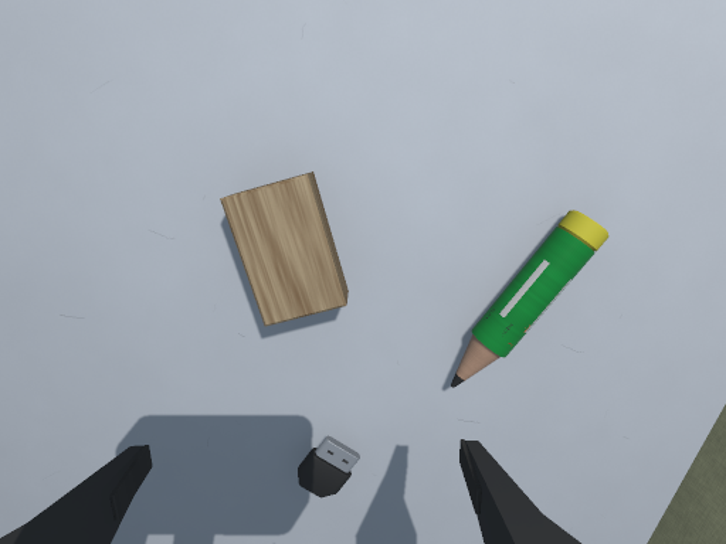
Seen from the camera, of the marker at x=531, y=292 and the plug at x=326, y=468 the further one is the plug.
Seen from the camera, of the block at x=287, y=248 and point x=60, y=384 the further one is point x=60, y=384.
Seen from the camera, of point x=559, y=267 and point x=600, y=364 the further one is point x=600, y=364.
